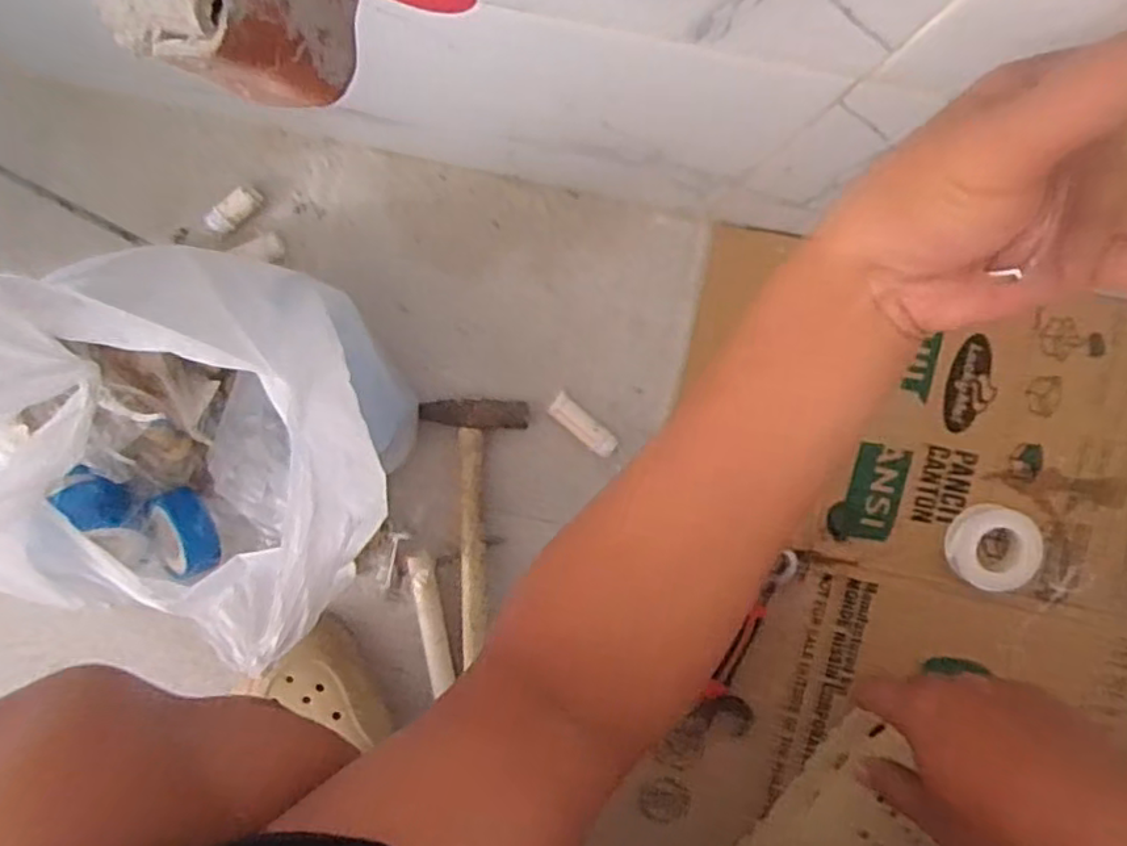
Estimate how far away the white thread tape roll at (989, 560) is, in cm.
62.1
